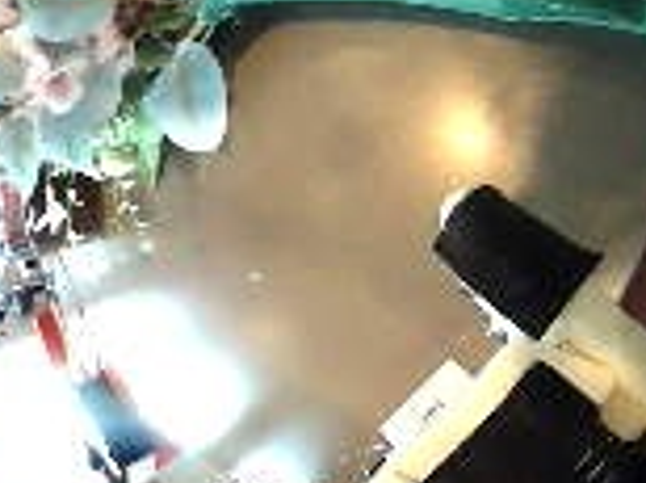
[request] I need the actual distance from the point at (438, 266) to the point at (488, 69), not the on-screen one.
[reply] Around 8.9 cm, point to point.
[request] I need the actual distance from the point at (346, 186) to the point at (459, 186), not the on-screen one.
[reply] Around 5.7 cm, point to point.
[request] I need the actual distance from the point at (94, 102) to the point at (400, 191), not the on-screen one.
[reply] Around 17.1 cm, point to point.
[request] Estimate how far from the lens the point at (346, 186) is.
[reply] Estimated at 16.0 cm.
[request] In this image, which is closer: the point at (119, 258) or the point at (400, 191)?
[reply] The point at (400, 191) is closer to the camera.
[request] Where along the depth axis is the point at (94, 102), counting from the camera?
[reply] 14.1 cm, roughly.
[request] Does the point at (488, 69) appear deeper in the image than the point at (438, 266)? (yes/no)
[reply] No.
